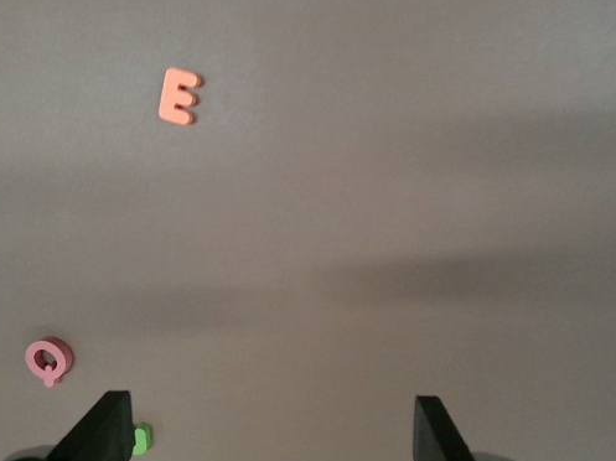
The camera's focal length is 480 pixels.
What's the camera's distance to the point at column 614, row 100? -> That's 27.9 cm.
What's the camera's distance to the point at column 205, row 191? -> That's 31.7 cm.
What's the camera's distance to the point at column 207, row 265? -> That's 33.0 cm.
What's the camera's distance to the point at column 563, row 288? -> That's 30.8 cm.
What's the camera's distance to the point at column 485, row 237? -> That's 30.6 cm.
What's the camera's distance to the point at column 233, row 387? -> That's 35.2 cm.
